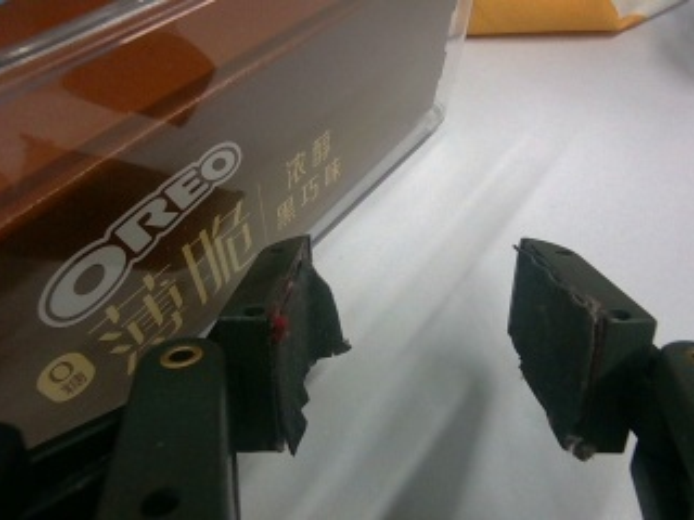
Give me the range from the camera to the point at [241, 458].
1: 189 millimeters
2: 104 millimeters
2
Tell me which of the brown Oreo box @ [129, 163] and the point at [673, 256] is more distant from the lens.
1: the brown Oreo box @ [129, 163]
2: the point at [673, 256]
2
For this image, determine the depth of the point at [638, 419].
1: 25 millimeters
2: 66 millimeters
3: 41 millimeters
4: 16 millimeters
2
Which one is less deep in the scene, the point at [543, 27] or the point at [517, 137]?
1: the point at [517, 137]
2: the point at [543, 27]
1
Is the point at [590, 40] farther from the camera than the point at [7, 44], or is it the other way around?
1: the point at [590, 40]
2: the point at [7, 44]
1
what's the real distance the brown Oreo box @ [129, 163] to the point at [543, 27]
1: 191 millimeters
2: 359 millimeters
1
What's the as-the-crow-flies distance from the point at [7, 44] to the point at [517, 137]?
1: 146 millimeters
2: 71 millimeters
1
